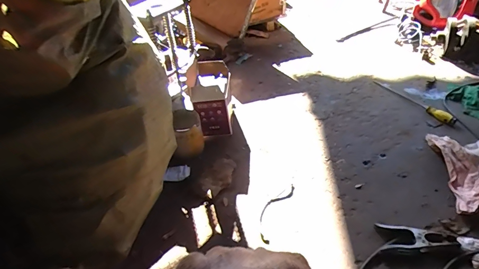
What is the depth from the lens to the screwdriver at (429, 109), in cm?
136.4
